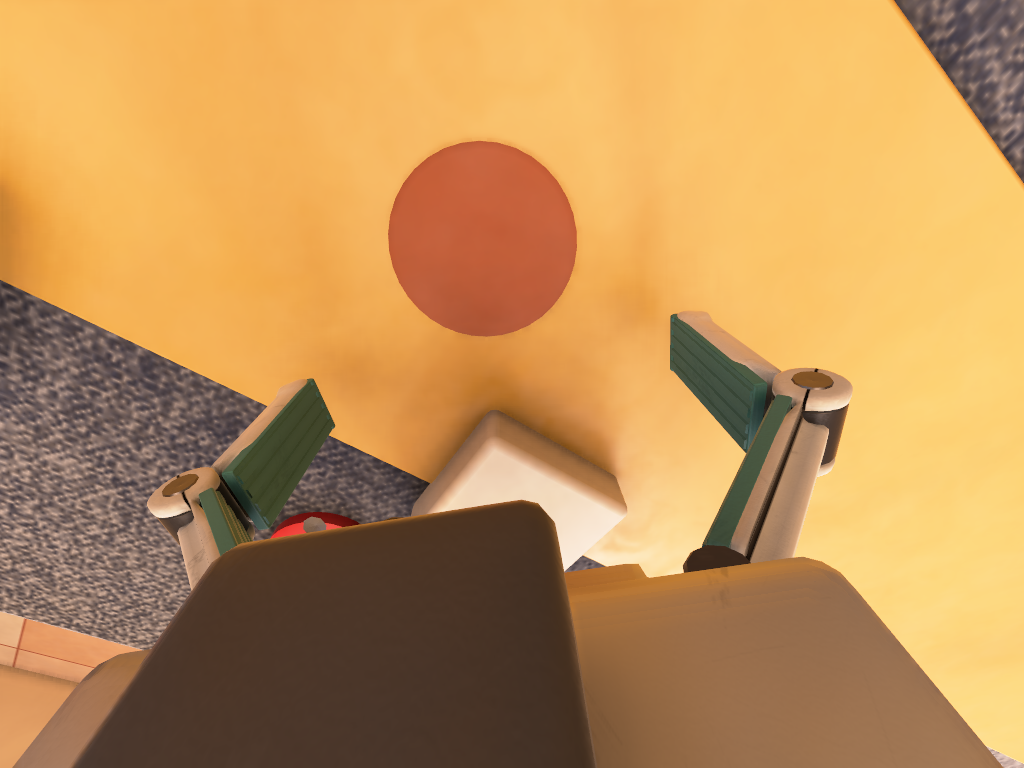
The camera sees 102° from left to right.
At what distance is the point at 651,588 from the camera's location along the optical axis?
50mm

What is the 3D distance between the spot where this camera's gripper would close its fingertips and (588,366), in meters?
0.06

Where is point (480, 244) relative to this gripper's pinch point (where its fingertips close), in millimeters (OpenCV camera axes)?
(-6, -54, 3)

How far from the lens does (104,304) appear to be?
0.18m

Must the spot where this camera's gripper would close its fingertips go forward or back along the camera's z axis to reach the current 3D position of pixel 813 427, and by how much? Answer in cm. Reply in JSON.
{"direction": "back", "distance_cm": 7.0}

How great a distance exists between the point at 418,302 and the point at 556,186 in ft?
0.25

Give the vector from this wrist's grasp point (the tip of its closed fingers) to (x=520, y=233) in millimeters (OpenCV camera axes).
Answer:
(11, -58, 2)

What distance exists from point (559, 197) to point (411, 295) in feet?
0.25

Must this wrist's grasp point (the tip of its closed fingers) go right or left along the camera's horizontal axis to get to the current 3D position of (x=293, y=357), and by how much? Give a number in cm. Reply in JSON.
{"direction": "left", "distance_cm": 9.7}

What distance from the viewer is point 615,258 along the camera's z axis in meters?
0.18

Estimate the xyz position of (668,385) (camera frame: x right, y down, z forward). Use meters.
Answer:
(0.081, 0.001, 0.215)

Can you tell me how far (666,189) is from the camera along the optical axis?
0.17m

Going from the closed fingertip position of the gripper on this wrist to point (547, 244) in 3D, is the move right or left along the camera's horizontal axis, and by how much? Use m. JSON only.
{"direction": "right", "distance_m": 0.023}

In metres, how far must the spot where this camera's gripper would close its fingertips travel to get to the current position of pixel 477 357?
0.03

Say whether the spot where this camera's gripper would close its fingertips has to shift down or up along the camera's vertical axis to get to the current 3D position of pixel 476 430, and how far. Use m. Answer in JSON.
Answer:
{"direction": "down", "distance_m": 0.029}

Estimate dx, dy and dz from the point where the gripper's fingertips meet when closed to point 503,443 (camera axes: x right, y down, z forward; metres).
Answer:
(0.004, 0.033, 0.025)

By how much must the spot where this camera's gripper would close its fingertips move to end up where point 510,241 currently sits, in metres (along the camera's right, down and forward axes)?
(0.007, -0.055, 0.003)

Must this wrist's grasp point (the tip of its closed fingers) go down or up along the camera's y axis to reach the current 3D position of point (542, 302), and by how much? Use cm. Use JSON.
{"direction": "up", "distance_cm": 3.2}

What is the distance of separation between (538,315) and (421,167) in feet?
0.25

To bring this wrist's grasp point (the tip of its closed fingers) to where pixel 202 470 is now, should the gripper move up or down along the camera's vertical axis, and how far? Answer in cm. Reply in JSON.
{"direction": "down", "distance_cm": 3.0}
